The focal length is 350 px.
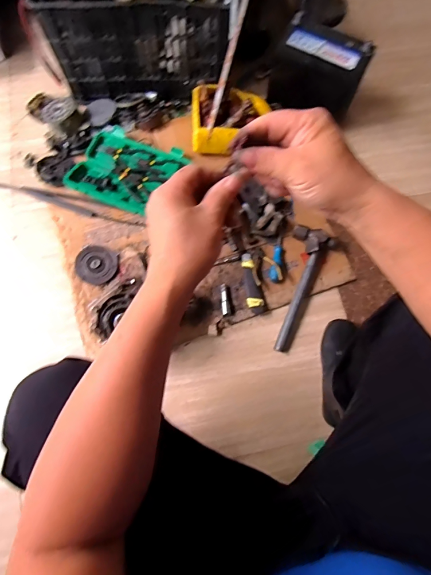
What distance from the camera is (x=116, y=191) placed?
0.940 metres

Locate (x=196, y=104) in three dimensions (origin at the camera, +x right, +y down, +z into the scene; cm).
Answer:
(-5.3, -50.4, 96.1)

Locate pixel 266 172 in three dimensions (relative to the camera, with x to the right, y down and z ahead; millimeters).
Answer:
(46, -102, 311)

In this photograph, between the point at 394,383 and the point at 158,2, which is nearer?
the point at 394,383

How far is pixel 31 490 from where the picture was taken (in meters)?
0.268

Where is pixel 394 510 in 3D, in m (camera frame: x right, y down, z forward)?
(0.203, 0.253, 0.397)

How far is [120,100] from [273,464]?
40.92 inches

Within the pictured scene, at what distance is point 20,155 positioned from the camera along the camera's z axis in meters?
1.004

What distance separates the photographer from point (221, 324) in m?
0.846

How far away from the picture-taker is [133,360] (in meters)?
0.285

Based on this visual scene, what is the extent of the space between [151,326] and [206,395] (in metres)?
0.560

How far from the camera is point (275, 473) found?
0.760 meters

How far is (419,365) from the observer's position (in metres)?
0.437

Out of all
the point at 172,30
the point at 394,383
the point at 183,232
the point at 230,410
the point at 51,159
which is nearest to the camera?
the point at 183,232

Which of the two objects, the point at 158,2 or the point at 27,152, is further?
the point at 27,152

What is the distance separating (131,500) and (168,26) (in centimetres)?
101.4

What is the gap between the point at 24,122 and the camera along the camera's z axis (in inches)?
41.22

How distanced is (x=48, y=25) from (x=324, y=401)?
1119 mm

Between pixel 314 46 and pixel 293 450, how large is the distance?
0.979 m

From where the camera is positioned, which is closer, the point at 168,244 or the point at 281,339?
the point at 168,244

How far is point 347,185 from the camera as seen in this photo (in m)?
0.299

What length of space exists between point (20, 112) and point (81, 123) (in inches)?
8.11

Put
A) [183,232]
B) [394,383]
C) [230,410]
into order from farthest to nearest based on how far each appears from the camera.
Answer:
[230,410] → [394,383] → [183,232]
